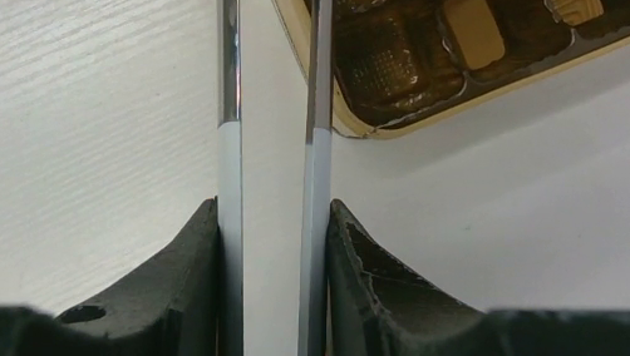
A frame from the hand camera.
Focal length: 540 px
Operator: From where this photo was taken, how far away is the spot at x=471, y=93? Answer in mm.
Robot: 200 millimetres
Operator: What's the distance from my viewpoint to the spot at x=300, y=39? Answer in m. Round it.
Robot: 0.22 metres
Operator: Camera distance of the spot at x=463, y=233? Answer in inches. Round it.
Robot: 10 inches
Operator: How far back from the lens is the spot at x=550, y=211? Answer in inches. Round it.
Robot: 10 inches
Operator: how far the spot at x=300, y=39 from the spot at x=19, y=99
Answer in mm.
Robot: 127 millimetres
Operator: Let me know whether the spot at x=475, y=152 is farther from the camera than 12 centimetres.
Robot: Yes
